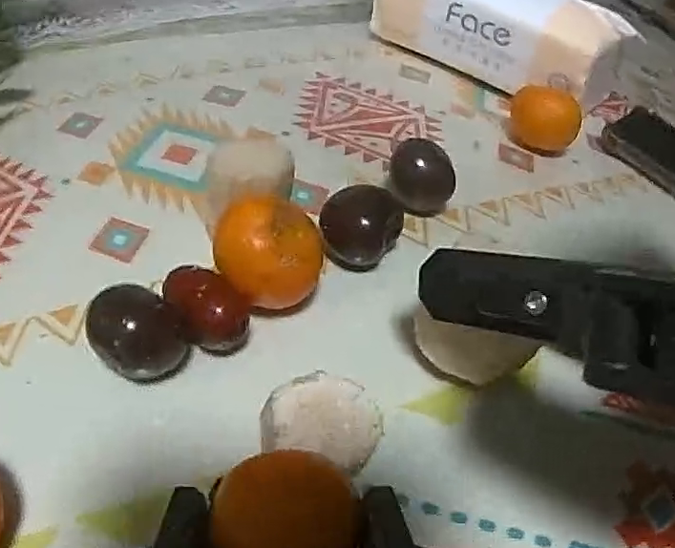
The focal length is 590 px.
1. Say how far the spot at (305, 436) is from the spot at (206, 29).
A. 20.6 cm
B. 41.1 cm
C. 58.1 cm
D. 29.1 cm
D
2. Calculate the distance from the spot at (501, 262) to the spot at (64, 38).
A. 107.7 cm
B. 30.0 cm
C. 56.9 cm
B
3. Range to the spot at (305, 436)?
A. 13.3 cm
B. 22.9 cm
A
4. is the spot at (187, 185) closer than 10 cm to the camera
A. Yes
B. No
B
